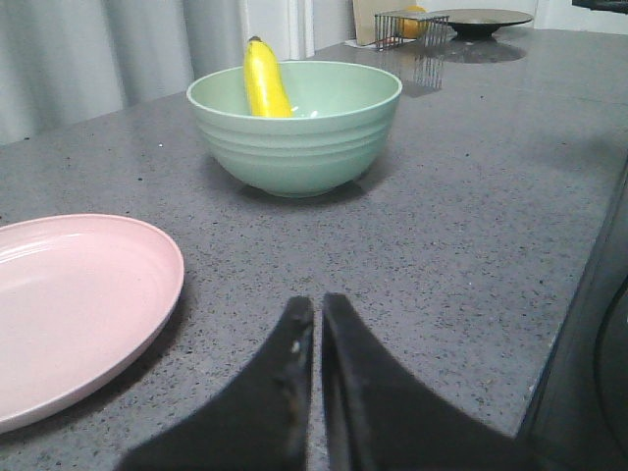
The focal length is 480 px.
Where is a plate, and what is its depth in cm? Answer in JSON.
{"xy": [92, 282], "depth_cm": 35.0}
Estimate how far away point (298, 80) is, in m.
0.537
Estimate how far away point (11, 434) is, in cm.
24.7
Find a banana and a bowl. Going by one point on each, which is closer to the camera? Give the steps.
Banana: pixel (269, 102), depth: about 48.5 cm
Bowl: pixel (299, 156), depth: about 37.9 cm
Compare the depths: 37.9 < 48.5
Closer to the camera: bowl
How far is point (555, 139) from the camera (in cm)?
59.1
